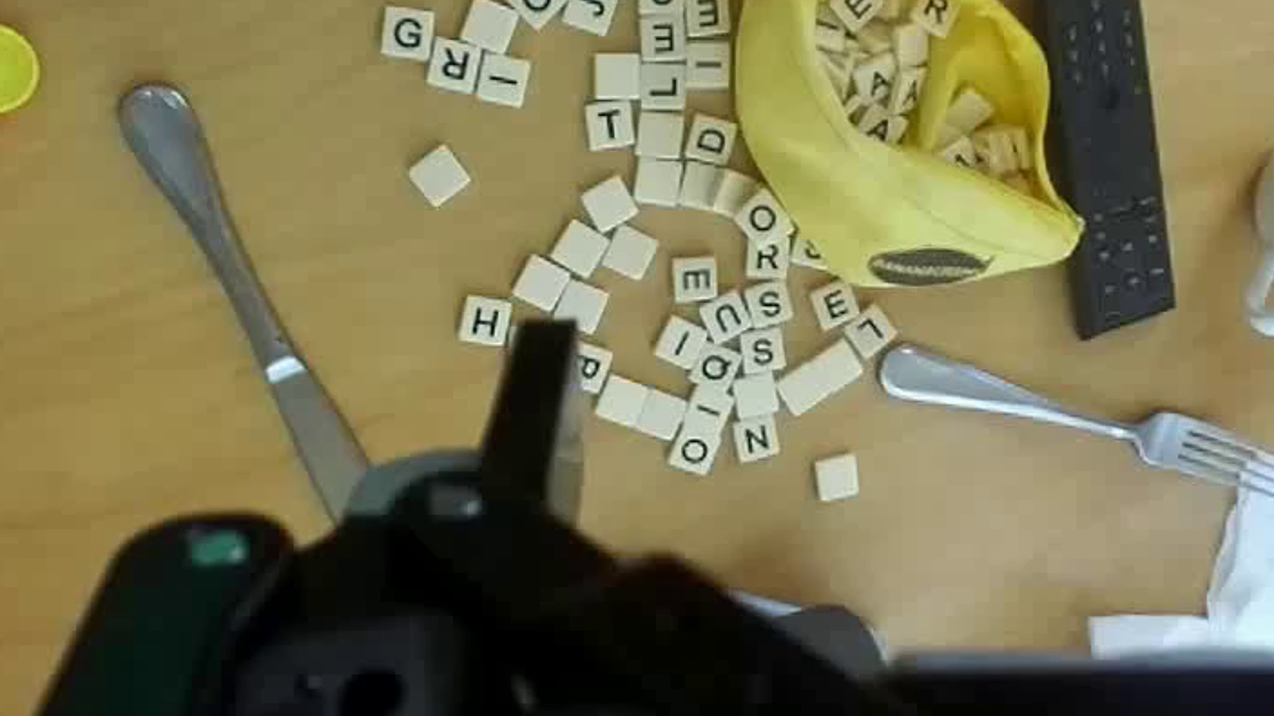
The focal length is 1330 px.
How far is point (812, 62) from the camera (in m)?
0.518
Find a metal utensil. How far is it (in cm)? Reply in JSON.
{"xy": [156, 111], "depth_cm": 50.4}
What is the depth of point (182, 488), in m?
0.539
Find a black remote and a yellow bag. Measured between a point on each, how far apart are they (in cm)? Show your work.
Black remote: pixel (1091, 11), depth ≈ 56.6 cm
Yellow bag: pixel (914, 220), depth ≈ 54.3 cm
Gap in the image plane ≈ 11.9 cm
Depth gap = 56.6 - 54.3 = 2.3 cm
Straight-line distance = √(gap in the image plane² + depth gap²) = √(11.9² + 2.3²) = 12.1 cm
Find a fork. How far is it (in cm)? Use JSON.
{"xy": [1180, 443], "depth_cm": 63.0}
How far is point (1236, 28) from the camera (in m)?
0.607
